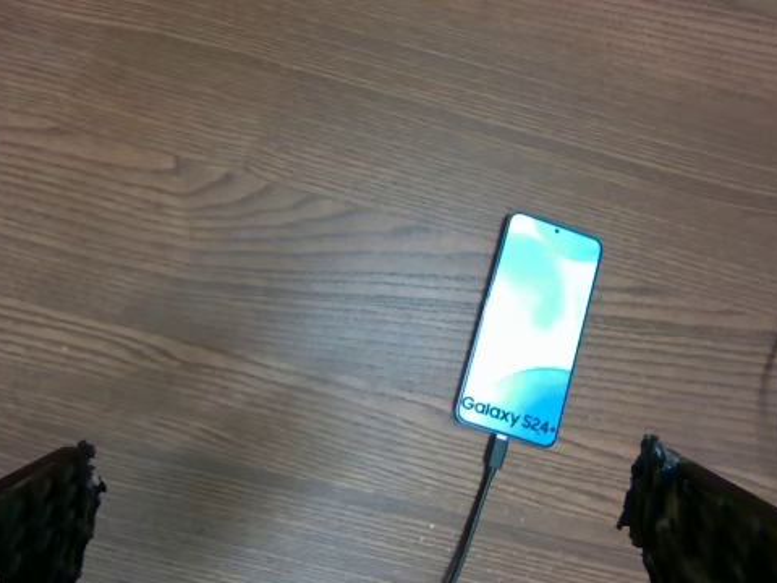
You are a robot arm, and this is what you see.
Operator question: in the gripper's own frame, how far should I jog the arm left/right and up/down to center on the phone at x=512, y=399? Right: 4.6 in / down: 6.1 in
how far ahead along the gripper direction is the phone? 8.9 in
